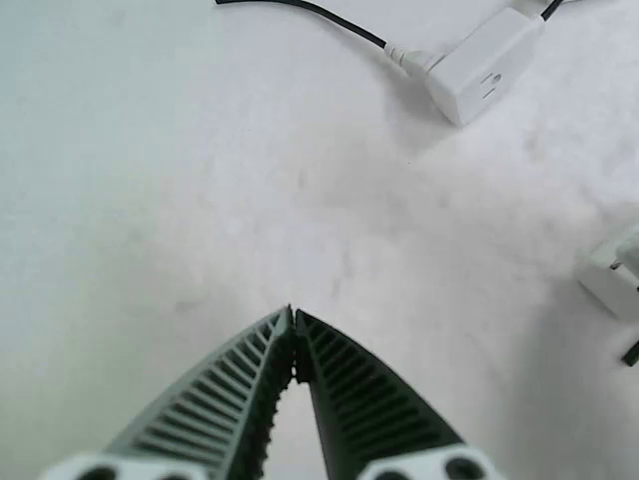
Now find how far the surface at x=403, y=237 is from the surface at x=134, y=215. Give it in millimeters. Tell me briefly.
Taking depth into account, the surface at x=134, y=215 and the surface at x=403, y=237 are 122 mm apart.

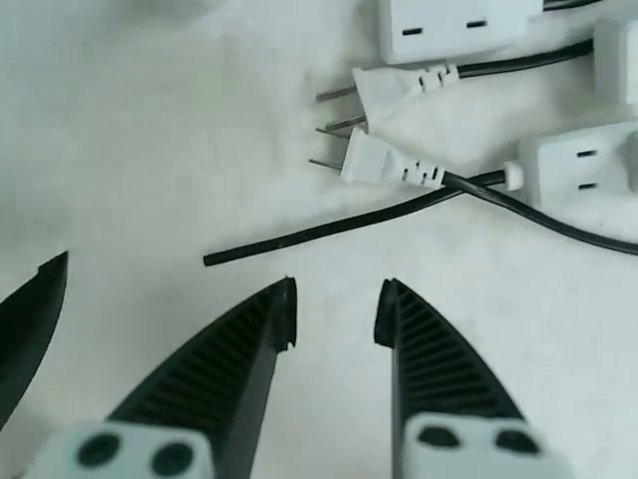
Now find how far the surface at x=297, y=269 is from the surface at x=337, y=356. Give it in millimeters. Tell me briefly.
Taking depth into account, the surface at x=337, y=356 and the surface at x=297, y=269 are 50 mm apart.

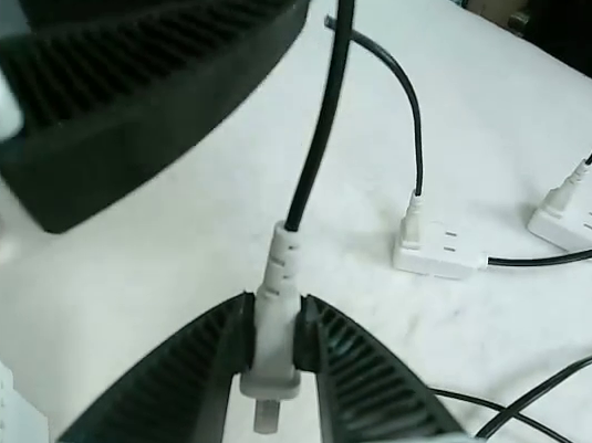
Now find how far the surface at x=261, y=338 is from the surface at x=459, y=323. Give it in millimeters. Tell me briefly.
Taking depth into account, the surface at x=459, y=323 and the surface at x=261, y=338 are 211 mm apart.

